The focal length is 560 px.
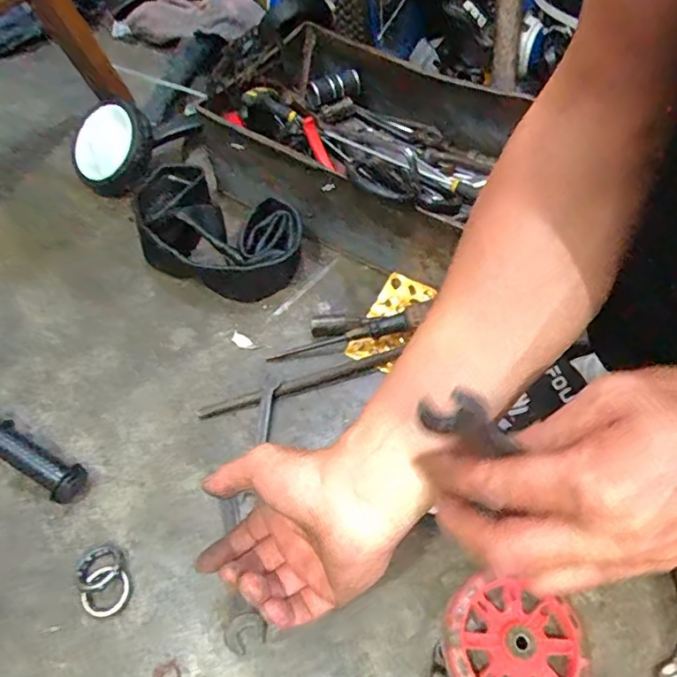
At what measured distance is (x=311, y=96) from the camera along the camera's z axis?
2.172ft

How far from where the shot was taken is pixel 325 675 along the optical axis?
0.40 metres

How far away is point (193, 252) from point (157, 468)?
260 millimetres

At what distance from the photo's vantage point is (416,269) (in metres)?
0.58

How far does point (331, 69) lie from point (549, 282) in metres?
0.49

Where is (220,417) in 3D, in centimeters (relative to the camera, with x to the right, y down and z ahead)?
(-10.9, 7.3, 51.3)

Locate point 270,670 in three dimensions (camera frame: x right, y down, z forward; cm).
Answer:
(-4.9, 24.0, 40.3)

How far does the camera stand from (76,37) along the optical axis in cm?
65.1

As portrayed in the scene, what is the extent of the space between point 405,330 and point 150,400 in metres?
0.25

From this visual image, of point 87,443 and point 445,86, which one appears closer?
point 87,443

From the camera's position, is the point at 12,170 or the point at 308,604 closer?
the point at 308,604

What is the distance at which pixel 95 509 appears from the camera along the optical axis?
1.532 feet

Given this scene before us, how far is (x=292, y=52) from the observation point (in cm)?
65.8

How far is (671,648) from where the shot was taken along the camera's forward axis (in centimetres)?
40.2

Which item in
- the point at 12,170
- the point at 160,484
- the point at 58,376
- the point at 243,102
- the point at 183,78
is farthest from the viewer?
the point at 183,78

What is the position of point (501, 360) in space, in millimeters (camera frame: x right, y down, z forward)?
(85, 11, 290)

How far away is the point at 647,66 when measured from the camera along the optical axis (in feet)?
0.84

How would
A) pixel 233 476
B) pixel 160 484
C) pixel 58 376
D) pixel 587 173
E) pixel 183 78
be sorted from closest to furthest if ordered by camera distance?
1. pixel 587 173
2. pixel 233 476
3. pixel 160 484
4. pixel 58 376
5. pixel 183 78

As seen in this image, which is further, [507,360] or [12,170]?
[12,170]

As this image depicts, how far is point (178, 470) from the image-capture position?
1.598ft

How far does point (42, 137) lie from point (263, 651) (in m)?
0.66

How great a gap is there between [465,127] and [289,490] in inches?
19.71

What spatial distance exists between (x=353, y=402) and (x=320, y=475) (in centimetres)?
21.0
